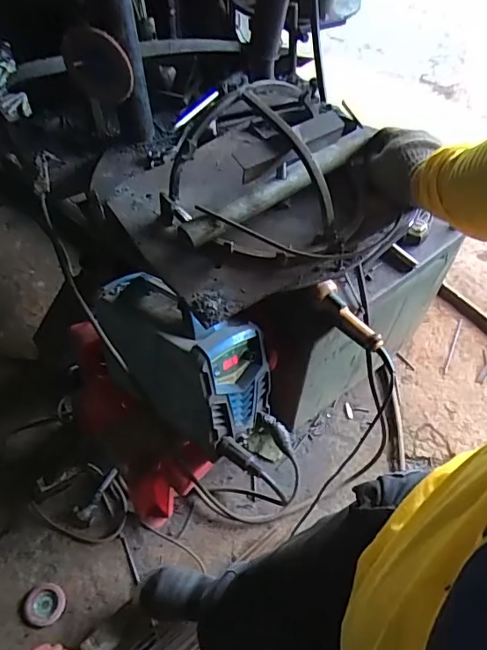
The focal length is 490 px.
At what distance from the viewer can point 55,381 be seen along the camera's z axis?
1.365 metres

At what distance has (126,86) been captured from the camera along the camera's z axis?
0.665 m

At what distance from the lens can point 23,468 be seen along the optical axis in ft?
4.257

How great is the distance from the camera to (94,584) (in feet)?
3.642

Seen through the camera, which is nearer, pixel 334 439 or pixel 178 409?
pixel 178 409

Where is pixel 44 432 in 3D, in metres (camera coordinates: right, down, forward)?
(-0.539, 0.291, 1.321)

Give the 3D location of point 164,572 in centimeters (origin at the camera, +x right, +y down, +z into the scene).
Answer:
(-17.1, 53.7, 104.9)

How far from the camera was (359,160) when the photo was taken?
0.660 metres

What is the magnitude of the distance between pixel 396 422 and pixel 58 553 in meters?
0.915

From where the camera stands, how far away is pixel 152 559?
1.137 meters

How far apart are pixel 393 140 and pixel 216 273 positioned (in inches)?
10.65

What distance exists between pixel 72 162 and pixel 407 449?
3.521 feet

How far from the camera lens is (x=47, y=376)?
4.537 feet

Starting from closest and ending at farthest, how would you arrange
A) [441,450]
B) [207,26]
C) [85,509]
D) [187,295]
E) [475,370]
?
[187,295], [207,26], [85,509], [441,450], [475,370]

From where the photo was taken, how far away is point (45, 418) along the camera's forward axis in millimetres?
1335

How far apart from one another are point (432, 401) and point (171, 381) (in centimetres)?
84.8

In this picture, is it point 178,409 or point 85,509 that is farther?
point 85,509

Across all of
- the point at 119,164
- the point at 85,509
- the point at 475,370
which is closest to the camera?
the point at 119,164

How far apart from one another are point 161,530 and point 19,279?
934 mm

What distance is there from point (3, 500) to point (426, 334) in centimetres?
129.2

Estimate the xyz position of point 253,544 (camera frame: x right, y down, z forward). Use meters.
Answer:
(0.024, 0.530, 1.168)

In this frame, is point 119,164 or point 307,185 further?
point 119,164

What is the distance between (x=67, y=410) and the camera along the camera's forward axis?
4.352 ft
